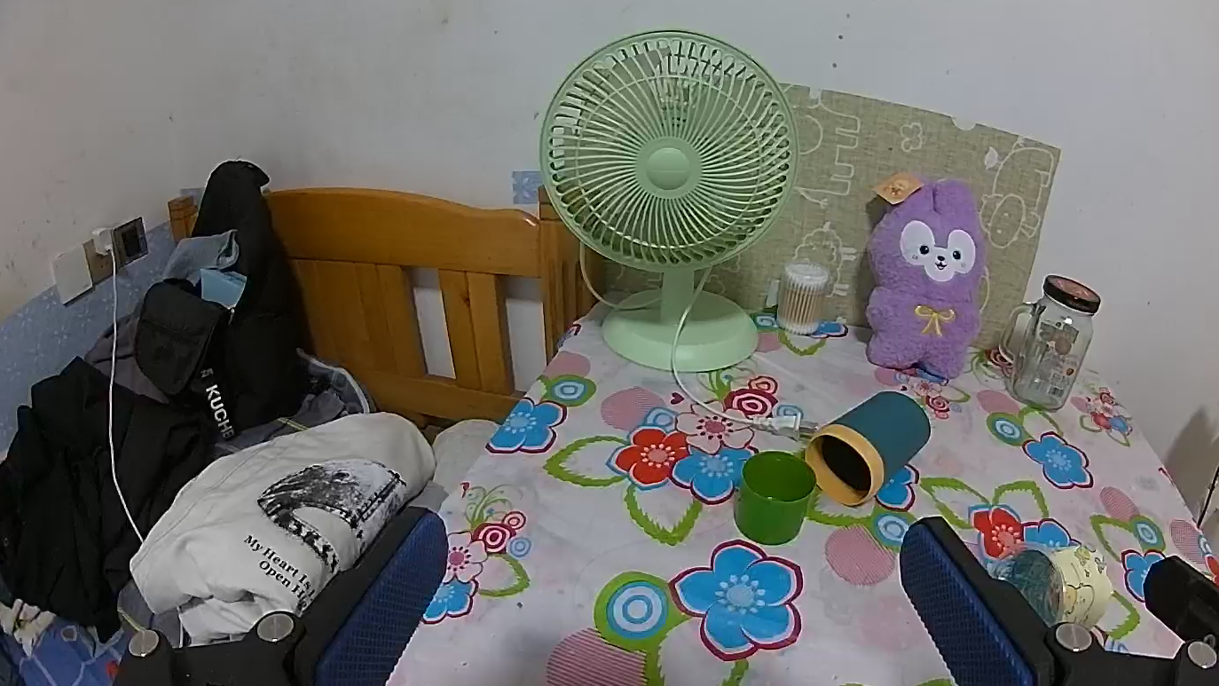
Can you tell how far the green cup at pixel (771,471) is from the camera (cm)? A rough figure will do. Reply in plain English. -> The green cup at pixel (771,471) appears at a camera distance of 38 cm.
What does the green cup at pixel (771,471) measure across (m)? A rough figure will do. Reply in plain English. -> For the green cup at pixel (771,471), the width is 0.05 m.
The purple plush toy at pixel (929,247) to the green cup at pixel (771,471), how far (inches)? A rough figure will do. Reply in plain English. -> Between the purple plush toy at pixel (929,247) and the green cup at pixel (771,471), the distance is 13 in.
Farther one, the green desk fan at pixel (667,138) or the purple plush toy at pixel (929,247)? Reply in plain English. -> Ranking the green desk fan at pixel (667,138) and the purple plush toy at pixel (929,247) by depth, the farther comes out as the purple plush toy.
